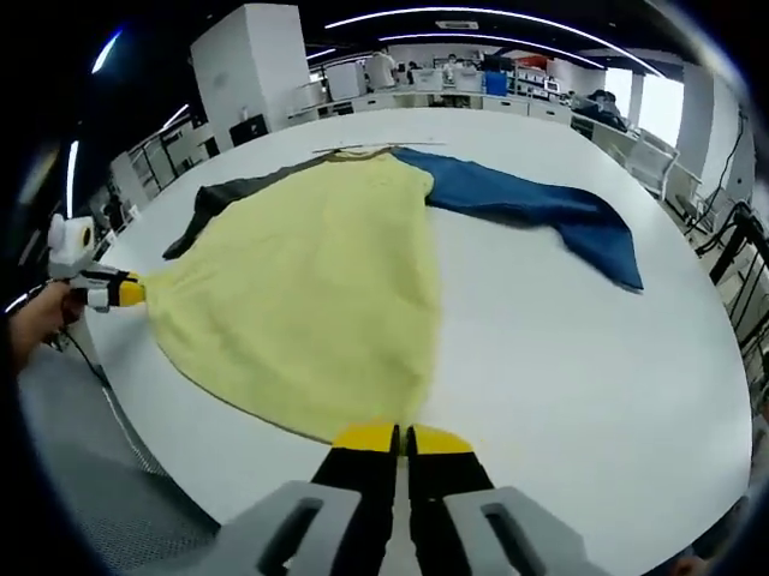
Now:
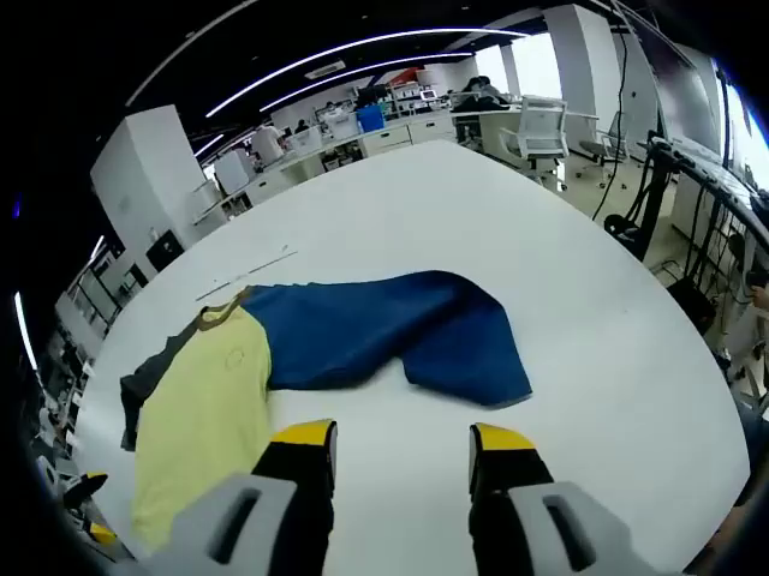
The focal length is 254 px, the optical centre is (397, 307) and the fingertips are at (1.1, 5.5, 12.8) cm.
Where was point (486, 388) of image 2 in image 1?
[615, 270]
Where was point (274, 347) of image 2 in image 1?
[437, 179]
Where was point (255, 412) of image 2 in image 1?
[410, 212]
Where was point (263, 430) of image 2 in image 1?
[421, 223]
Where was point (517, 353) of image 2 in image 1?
[636, 262]
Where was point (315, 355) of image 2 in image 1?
[480, 196]
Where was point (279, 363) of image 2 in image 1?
[439, 190]
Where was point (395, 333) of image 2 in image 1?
[558, 207]
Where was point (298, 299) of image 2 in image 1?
[458, 165]
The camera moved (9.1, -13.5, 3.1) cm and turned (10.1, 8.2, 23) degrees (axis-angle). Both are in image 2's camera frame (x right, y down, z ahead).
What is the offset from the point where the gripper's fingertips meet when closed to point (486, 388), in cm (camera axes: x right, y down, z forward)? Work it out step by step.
In image 1: (615, 270)
Lens distortion: too large to triangulate
Estimated depth ≈ 16.6 cm
Right of the camera ≈ 6.3 cm
Down from the camera ≈ 5.8 cm
From the fingertips = (right, down, depth) - fingertips = (6.3, 5.8, 16.6) - (1.1, 5.5, 12.8) = (5.2, 0.3, 3.8) cm
Would the fingertips close on that exact spot? no
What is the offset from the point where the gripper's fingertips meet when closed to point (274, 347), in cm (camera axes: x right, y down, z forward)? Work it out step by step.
In image 1: (437, 179)
Lens distortion: too large to triangulate
Estimated depth ≈ 25.4 cm
Right of the camera ≈ -13.6 cm
Down from the camera ≈ 4.4 cm
From the fingertips = (right, down, depth) - fingertips = (-13.6, 4.4, 25.4) - (1.1, 5.5, 12.8) = (-14.7, -1.1, 12.6) cm
Would the fingertips close on that exact spot? no
